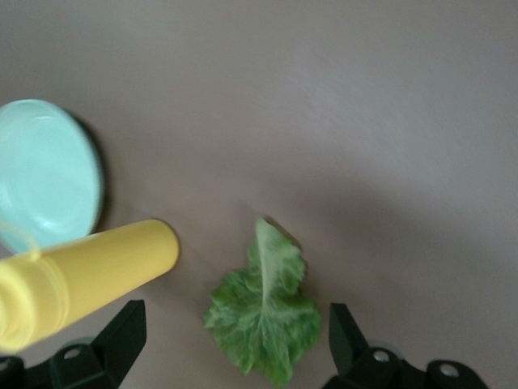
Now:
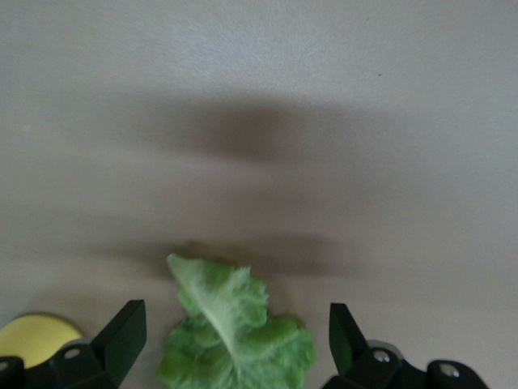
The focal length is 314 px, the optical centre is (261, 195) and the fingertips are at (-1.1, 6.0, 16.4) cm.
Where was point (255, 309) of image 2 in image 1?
[291, 279]
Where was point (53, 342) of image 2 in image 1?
[162, 243]
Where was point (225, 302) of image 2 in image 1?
[275, 264]
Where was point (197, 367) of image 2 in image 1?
[235, 303]
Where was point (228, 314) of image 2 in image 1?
[273, 274]
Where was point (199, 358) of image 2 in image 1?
[239, 299]
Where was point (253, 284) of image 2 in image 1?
[298, 261]
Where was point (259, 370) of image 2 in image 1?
[274, 326]
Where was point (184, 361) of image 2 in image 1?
[230, 295]
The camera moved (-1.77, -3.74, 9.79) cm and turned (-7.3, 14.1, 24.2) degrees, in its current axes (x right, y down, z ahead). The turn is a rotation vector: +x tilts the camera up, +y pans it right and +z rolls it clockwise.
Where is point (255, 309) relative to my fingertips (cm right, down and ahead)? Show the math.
Same point in image 1: (291, 279)
Lens distortion: small
Without the rotation = (291, 279) rotated by (7.3, -14.1, -24.2) degrees = (239, 235)
Parallax in y = 235 − 309 = -74 px
Pixels from centre = 235 − 195 = 40 px
Depth = (focal length × move down − pixels from centre × move ahead) / parallax = (314 × (-3.74) − 40 × 9.79) / (-74) = (-1174.36 − 391.6) / (-74) = -1565.96 / (-74) = 21.2 cm
Right of the camera = (x − centre x) × depth / focal length = (255 − 261) × 21.2 / 314 = -0.4 cm
Down from the camera = (y − centre y) × depth / focal length = (309 − 195) × 21.2 / 314 = 7.7 cm
Offset = (right, down, depth) − fingertips = (-0.4, 7.7, 21.2) − (-1.1, 6.0, 16.4) = (0.7, 1.7, 4.8) cm
Between the fingers? no
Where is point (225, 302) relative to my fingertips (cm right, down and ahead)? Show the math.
Same point in image 1: (275, 264)
Lens distortion: small
Without the rotation = (275, 264) rotated by (7.3, -14.1, -24.2) degrees = (218, 229)
Parallax in y = 229 − 302 = -73 px
Pixels from centre = 229 − 195 = 34 px
Depth = (focal length × move down − pixels from centre × move ahead) / parallax = (314 × (-3.74) − 34 × 9.79) / (-73) = (-1174.36 − 332.86) / (-73) = -1507.22 / (-73) = 20.6 cm
Right of the camera = (x − centre x) × depth / focal length = (225 − 261) × 20.6 / 314 = -2.4 cm
Down from the camera = (y − centre y) × depth / focal length = (302 − 195) × 20.6 / 314 = 7.0 cm
Offset = (right, down, depth) − fingertips = (-2.4, 7.0, 20.6) − (-1.1, 6.0, 16.4) = (-1.3, 1.0, 4.2) cm
Between the fingers? no
